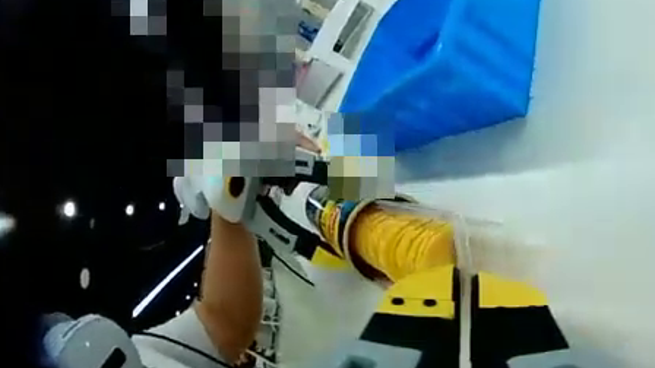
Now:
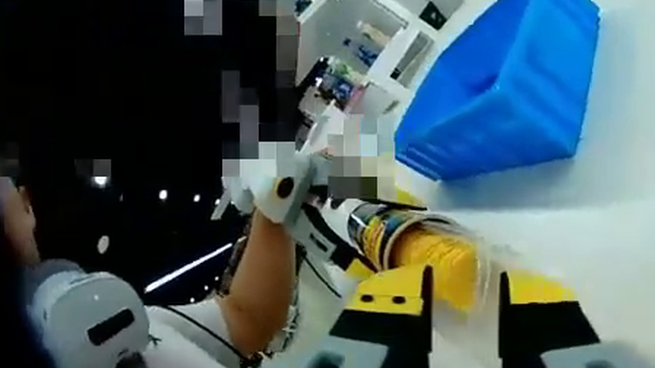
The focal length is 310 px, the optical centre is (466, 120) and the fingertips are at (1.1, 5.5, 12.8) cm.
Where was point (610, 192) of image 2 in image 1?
[565, 151]
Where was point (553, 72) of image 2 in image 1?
[496, 30]
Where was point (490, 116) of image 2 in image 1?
[434, 81]
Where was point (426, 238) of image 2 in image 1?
[390, 221]
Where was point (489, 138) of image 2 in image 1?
[434, 104]
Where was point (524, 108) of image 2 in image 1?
[468, 70]
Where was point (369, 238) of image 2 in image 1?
[326, 225]
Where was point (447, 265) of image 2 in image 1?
[420, 249]
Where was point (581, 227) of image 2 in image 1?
[539, 190]
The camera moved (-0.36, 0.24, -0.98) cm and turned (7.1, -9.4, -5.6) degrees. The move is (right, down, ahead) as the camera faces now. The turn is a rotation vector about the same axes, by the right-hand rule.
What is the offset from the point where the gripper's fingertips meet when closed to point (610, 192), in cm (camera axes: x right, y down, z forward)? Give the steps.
Same point in image 1: (565, 151)
Lens distortion: too large to triangulate
Estimated depth ≈ 15.1 cm
Right of the camera ≈ 7.8 cm
Down from the camera ≈ 3.9 cm
Offset = (right, down, depth) - fingertips = (7.8, 3.9, 15.1) - (1.1, 5.5, 12.8) = (6.7, -1.6, 2.3) cm
Between the fingers? no
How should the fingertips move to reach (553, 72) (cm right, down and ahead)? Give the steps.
Same point in image 1: (496, 30)
Lens distortion: small
Without the rotation = (496, 30) rotated by (-7.1, 9.4, 5.6) degrees = (554, 74)
Disparity in y = 74 - 72 = 2 px, too small to triangulate
Estimated depth ≈ 19.4 cm
Right of the camera ≈ 5.7 cm
Down from the camera ≈ -3.1 cm
Offset = (right, down, depth) - fingertips = (5.7, -3.1, 19.4) - (1.1, 5.5, 12.8) = (4.6, -8.6, 6.6) cm
Between the fingers? no
